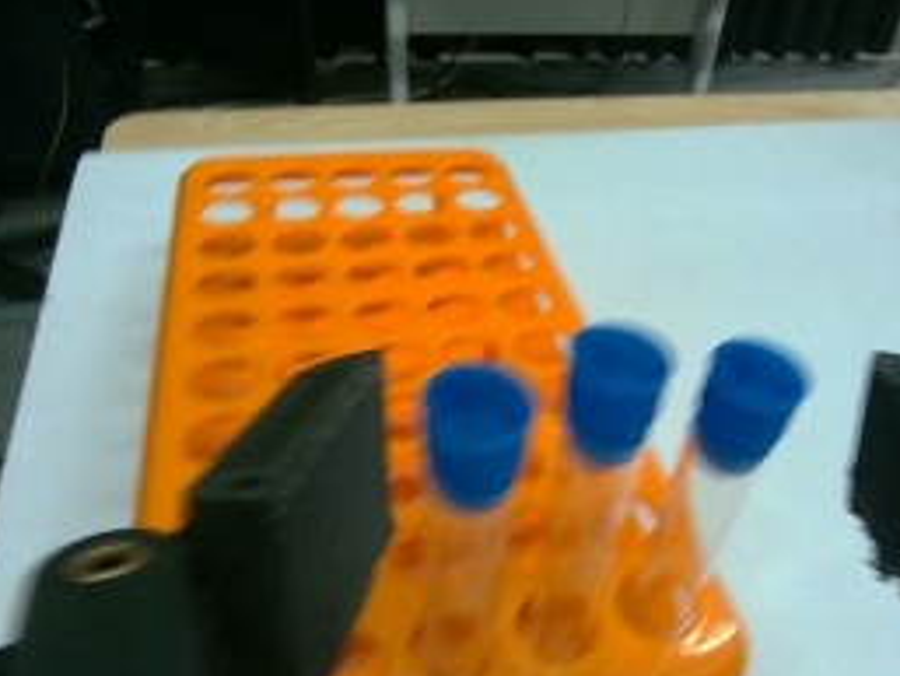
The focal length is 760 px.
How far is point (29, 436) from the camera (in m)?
0.25
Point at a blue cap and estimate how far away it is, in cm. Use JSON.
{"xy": [758, 387], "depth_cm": 12.1}
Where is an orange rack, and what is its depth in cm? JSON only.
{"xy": [365, 250], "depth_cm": 27.3}
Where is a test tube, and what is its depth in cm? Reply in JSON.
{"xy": [478, 408], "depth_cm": 10.9}
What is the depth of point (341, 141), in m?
0.46
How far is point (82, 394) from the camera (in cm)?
26.3
